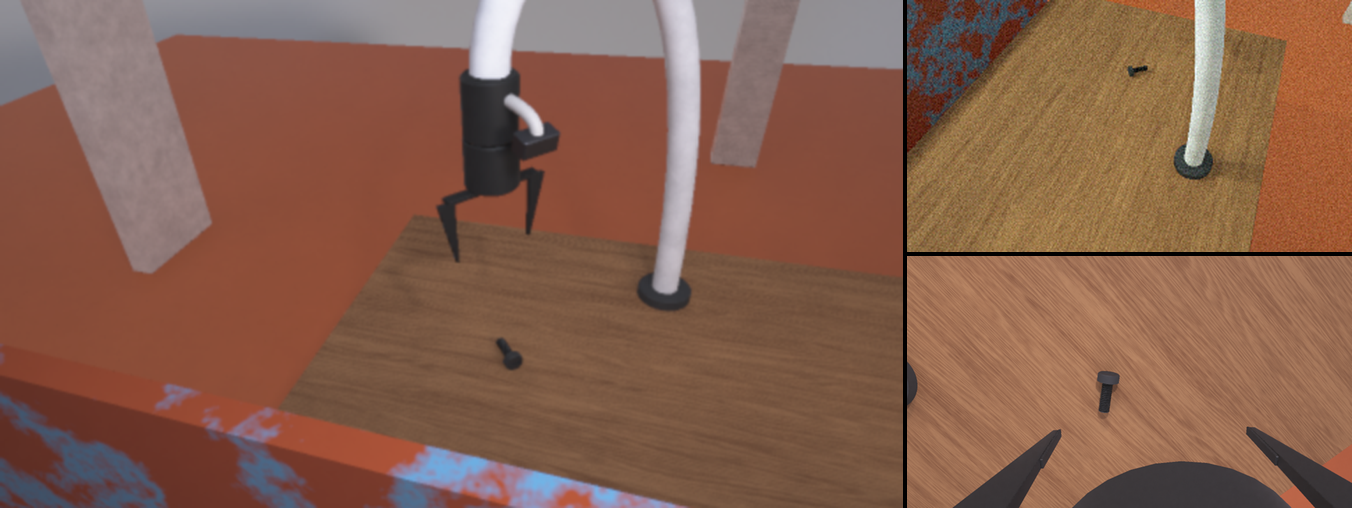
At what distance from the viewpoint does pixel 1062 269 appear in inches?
15.36

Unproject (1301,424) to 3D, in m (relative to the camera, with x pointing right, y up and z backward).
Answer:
(0.249, -0.061, -0.428)

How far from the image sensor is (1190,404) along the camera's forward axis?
42.7 centimetres

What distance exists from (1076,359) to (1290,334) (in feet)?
0.969

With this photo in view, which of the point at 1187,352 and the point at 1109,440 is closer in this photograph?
the point at 1187,352

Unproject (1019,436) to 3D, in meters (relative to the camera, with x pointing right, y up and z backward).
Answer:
(-0.166, -0.083, -0.448)

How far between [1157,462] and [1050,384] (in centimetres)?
19.8

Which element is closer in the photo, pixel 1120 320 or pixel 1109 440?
pixel 1120 320

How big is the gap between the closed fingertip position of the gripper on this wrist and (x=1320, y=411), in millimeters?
368

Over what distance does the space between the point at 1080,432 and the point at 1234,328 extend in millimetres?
266

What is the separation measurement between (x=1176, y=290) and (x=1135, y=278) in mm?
56

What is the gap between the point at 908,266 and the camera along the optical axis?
1.299ft

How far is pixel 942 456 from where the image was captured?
1.508 ft

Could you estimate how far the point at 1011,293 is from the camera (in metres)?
0.399

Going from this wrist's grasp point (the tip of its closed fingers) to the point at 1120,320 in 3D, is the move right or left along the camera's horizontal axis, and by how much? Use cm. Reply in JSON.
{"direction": "left", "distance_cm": 2.6}

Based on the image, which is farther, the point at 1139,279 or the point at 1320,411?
the point at 1320,411

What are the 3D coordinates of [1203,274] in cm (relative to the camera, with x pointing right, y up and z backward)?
(9.7, 14.0, -38.6)

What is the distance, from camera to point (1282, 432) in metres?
0.432

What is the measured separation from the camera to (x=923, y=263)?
39.4cm

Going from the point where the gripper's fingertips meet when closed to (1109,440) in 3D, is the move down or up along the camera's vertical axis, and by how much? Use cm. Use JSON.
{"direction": "down", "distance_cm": 6.1}

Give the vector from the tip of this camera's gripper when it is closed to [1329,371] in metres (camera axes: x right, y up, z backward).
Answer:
(0.264, 0.043, -0.245)

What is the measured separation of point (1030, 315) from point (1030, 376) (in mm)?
86

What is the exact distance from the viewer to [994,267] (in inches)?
15.45

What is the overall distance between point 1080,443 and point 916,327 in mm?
284

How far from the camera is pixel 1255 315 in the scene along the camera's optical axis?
396 mm
